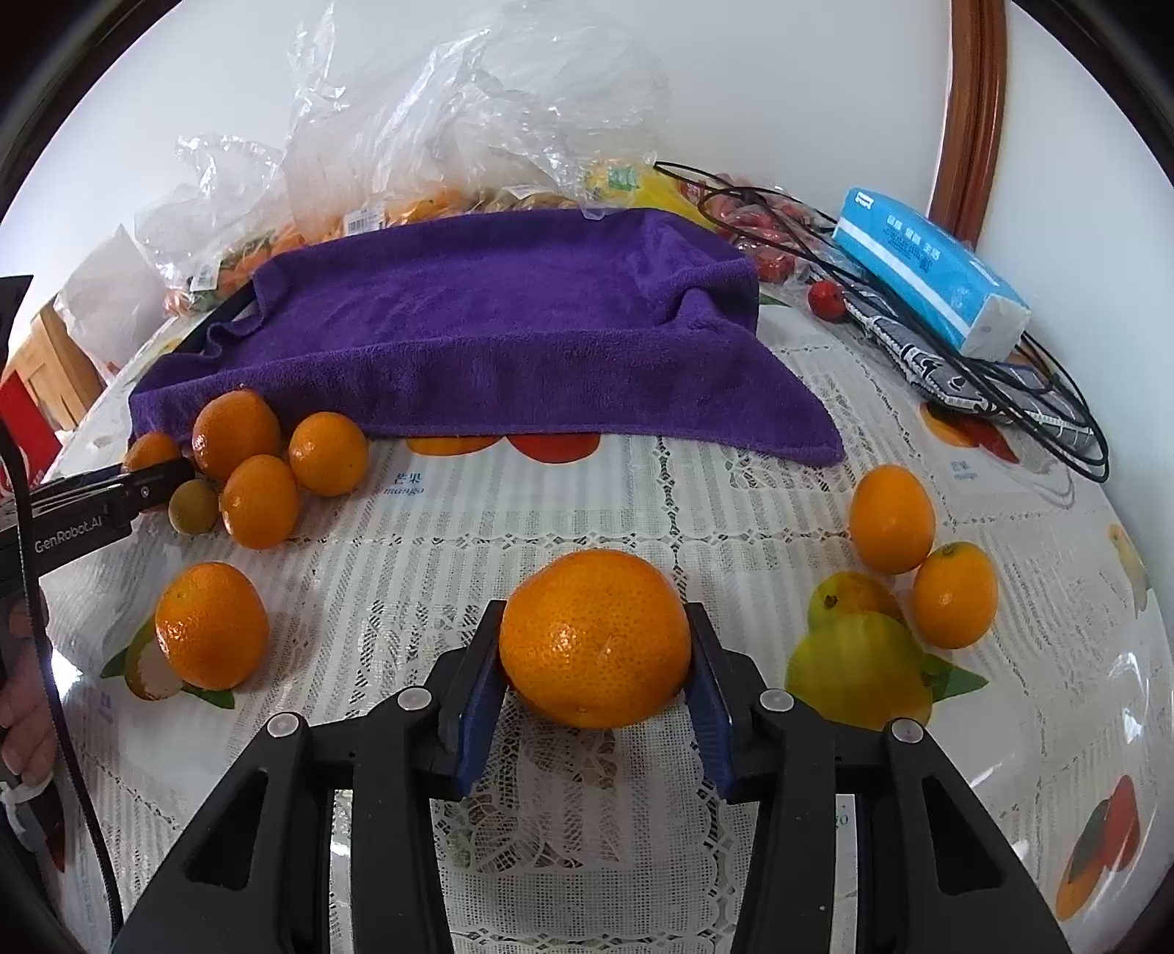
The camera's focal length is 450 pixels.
Which direction would be a mistaken instruction for sliding from the orange located at (593, 643) over to the blue tissue pack in this image, right or left?
=> Left.
An arrow drawn on the photo from the red fruit located at (825, 299) to the orange located at (593, 643) points which way horizontally, right or left?
=> Left.
Suppose the image is a map with north at the bottom. Is the red fruit located at (825, 299) north of the orange located at (593, 643)?
=> No.
Should the operator aim the camera further left or right to push the red fruit located at (825, 299) out of the frame sooner?
=> Left.
If you covered the half of the photo that does show the blue tissue pack, which half would stay visible, left or right?
=> Left.
